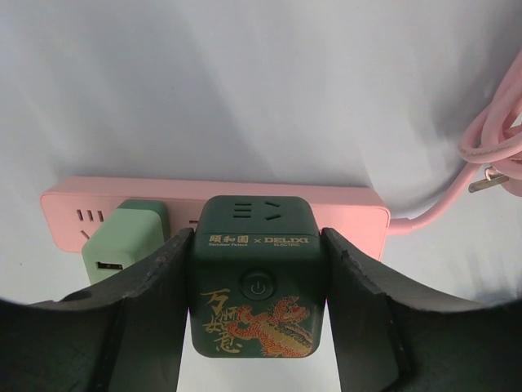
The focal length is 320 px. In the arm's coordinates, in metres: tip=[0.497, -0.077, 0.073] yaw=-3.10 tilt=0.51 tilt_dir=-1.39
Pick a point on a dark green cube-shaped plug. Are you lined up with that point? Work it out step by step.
Dark green cube-shaped plug: at (258, 269)
Going straight down, the gripper lands at: (259, 236)
Gap right in the image ~ 0.002 m
Gap up in the image ~ 0.007 m (as if seen from straight overhead; perspective puts the point's pixel below the landing spot)
Image right, in the arm's axes = (cos(yaw), sin(yaw)) = (cos(-3.10), sin(-3.10)) = (-0.999, -0.042)
Image up, in the arm's axes = (-sin(yaw), cos(yaw)) = (0.042, -0.999)
Move = gap right * image right + gap up * image up = 0.002 * (-0.999, -0.042) + 0.007 * (0.042, -0.999) = (-0.002, -0.007) m
Goal = tip + move = (0.497, -0.077) + (-0.002, -0.007) = (0.495, -0.084) m
Length of the move = sqrt((-0.002)**2 + (-0.007)**2) = 0.007 m
Lined up (within 0.02 m)? 0.007 < 0.02, so yes
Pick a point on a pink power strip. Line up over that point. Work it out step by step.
Pink power strip: at (77, 204)
Going straight down, the gripper lands at: (259, 236)
Gap right in the image ~ -0.112 m
Gap up in the image ~ 0.000 m
Image right, in the arm's axes = (cos(yaw), sin(yaw)) = (cos(-3.10), sin(-3.10)) = (-0.999, -0.042)
Image up, in the arm's axes = (-sin(yaw), cos(yaw)) = (0.042, -0.999)
Move = gap right * image right + gap up * image up = -0.112 * (-0.999, -0.042) + 0.000 * (0.042, -0.999) = (0.112, 0.005) m
Goal = tip + move = (0.497, -0.077) + (0.112, 0.005) = (0.609, -0.072) m
Length of the move = sqrt(0.112**2 + 0.005**2) = 0.112 m
Lined up already (within 0.02 m)? 0.112 >= 0.02, so no
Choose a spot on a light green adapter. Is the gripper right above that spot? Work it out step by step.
Light green adapter: at (134, 230)
Going straight down, the gripper lands at: (259, 236)
Gap right in the image ~ -0.064 m
Gap up in the image ~ -0.002 m
Image right, in the arm's axes = (cos(yaw), sin(yaw)) = (cos(-3.10), sin(-3.10)) = (-0.999, -0.042)
Image up, in the arm's axes = (-sin(yaw), cos(yaw)) = (0.042, -0.999)
Move = gap right * image right + gap up * image up = -0.064 * (-0.999, -0.042) + (-0.002) * (0.042, -0.999) = (0.064, 0.005) m
Goal = tip + move = (0.497, -0.077) + (0.064, 0.005) = (0.561, -0.072) m
Length of the move = sqrt(0.064**2 + 0.005**2) = 0.064 m
Lined up (within 0.02 m)? 0.064 >= 0.02, so no
